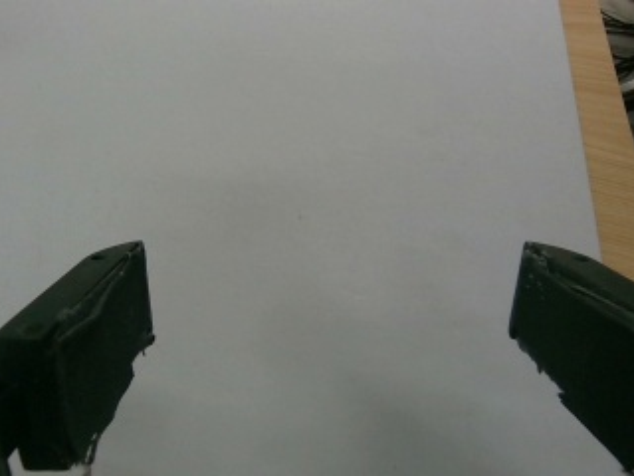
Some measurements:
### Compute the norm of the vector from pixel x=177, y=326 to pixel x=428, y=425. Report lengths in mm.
85 millimetres

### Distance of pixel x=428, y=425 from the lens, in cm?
13.1 centimetres

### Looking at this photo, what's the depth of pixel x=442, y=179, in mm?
188 millimetres

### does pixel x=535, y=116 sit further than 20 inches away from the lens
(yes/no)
no

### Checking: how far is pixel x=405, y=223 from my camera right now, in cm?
17.3 centimetres

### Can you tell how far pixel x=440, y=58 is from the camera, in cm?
23.9 centimetres

